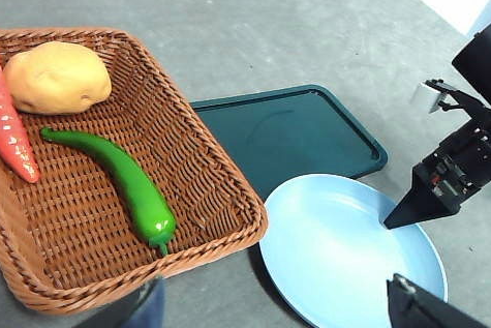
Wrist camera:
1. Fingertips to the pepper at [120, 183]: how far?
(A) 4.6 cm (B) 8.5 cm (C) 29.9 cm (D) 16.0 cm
(C) 29.9 cm
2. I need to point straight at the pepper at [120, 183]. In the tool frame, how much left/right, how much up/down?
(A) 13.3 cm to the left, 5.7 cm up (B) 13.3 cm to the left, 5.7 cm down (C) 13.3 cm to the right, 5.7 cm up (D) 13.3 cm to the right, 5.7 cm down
(B) 13.3 cm to the left, 5.7 cm down
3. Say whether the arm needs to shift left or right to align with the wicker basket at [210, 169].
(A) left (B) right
(A) left
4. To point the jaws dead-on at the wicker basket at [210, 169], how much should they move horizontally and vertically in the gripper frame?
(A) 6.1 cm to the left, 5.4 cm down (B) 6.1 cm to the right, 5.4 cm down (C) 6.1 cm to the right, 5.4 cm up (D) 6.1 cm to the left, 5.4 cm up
(A) 6.1 cm to the left, 5.4 cm down
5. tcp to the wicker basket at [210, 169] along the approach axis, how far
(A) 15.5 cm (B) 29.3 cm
(B) 29.3 cm
